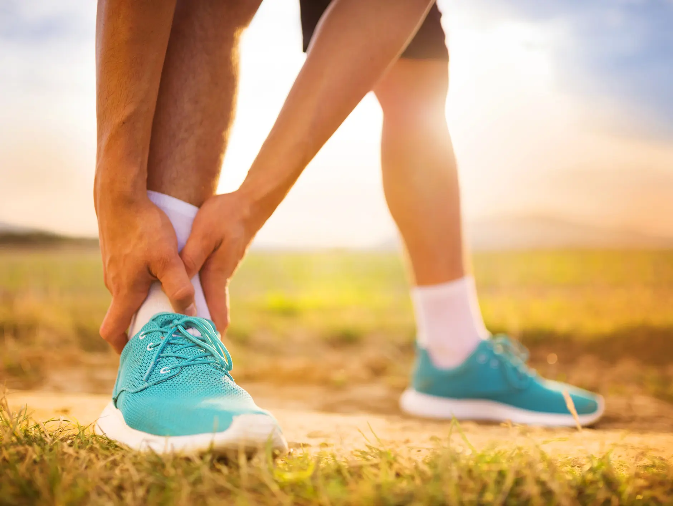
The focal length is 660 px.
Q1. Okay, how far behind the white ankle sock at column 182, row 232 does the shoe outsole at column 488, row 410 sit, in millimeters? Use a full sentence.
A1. In this image, the shoe outsole at column 488, row 410 is behind the white ankle sock at column 182, row 232 by roughly 252 mm.

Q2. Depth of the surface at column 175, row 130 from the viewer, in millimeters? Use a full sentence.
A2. The scene depth at the surface at column 175, row 130 is 729 mm.

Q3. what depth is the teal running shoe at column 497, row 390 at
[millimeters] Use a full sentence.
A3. The camera is separated from the teal running shoe at column 497, row 390 by 944 mm.

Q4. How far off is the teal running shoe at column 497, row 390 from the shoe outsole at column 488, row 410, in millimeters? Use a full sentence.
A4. Going straight from the shoe outsole at column 488, row 410 to the teal running shoe at column 497, row 390 covers 34 mm.

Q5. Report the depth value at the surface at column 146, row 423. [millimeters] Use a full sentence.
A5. In camera coordinates, the surface at column 146, row 423 has a depth of 600 mm.

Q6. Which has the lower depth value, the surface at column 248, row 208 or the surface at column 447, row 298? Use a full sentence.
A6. Of the surface at column 447, row 298 and the surface at column 248, row 208, the one nearer the lens is the surface at column 248, row 208.

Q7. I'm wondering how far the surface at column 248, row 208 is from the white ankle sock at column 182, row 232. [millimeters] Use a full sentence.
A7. The distance of the white ankle sock at column 182, row 232 from the surface at column 248, row 208 is about 76 mm.

